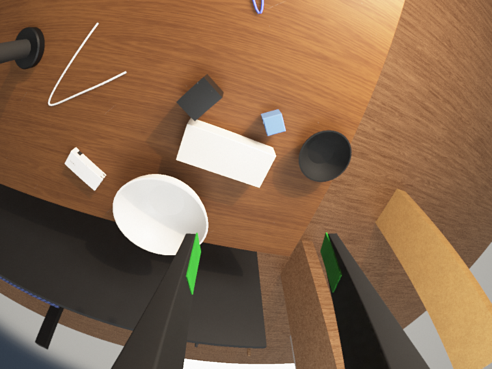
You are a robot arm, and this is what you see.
- Does reaching the bowl at column 159, row 213 mean moving the hand left or right?
[A] right
[B] left
- [B] left
- Which direction along each gripper axis, and how far, to get the fingertips on the block at column 200, row 98?
[A] left by 8.0 cm, then up by 4.1 cm, then forward by 25.6 cm
[B] right by 8.0 cm, then up by 4.1 cm, then forward by 25.6 cm
[C] right by 8.0 cm, then down by 4.1 cm, then forward by 25.6 cm
[D] left by 8.0 cm, then down by 4.1 cm, then forward by 25.6 cm
- [A] left by 8.0 cm, then up by 4.1 cm, then forward by 25.6 cm
- The cube at column 273, row 122 is on the left or the right of the end effector?
[A] left
[B] right
- [B] right
- What is the separation between the fingertips and the bowl at column 324, row 156?
[A] 35.8 cm
[B] 64.5 cm
- [A] 35.8 cm
